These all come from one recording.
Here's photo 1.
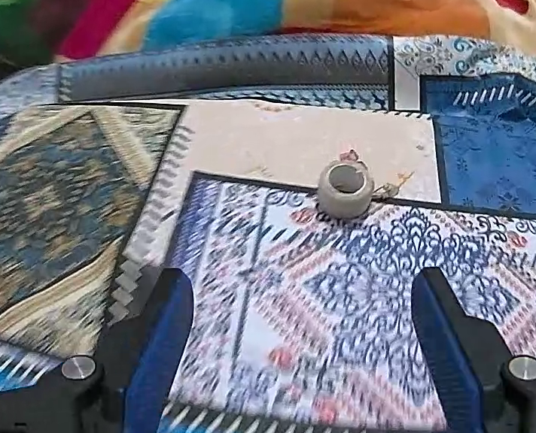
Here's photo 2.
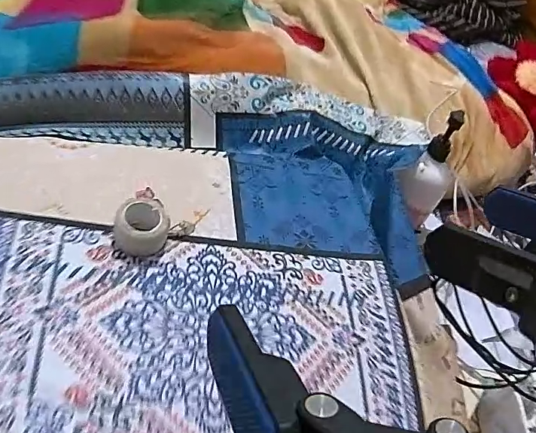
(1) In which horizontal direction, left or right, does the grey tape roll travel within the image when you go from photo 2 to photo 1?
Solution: Right.
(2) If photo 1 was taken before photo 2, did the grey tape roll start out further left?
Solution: No.
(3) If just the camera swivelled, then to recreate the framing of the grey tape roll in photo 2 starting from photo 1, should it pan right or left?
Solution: Right.
